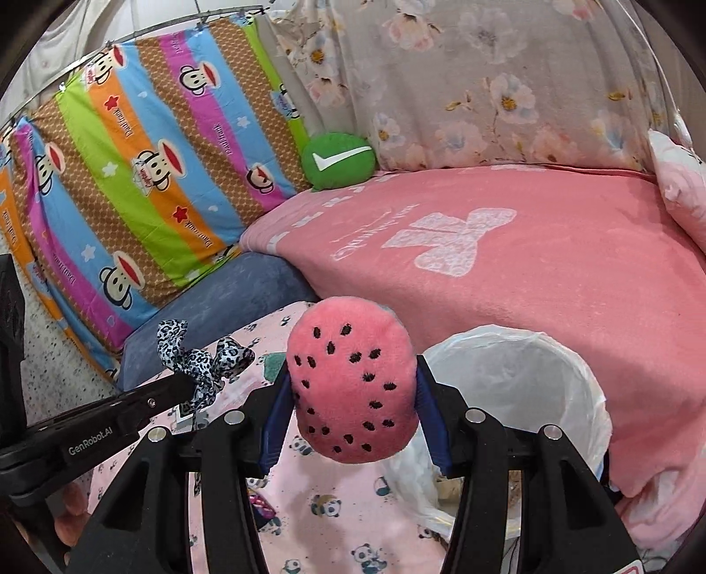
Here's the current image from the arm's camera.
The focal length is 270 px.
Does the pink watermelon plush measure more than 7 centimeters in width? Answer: no
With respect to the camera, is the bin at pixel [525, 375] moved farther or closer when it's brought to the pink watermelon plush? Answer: closer
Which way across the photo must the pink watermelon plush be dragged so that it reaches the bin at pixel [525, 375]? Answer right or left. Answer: right
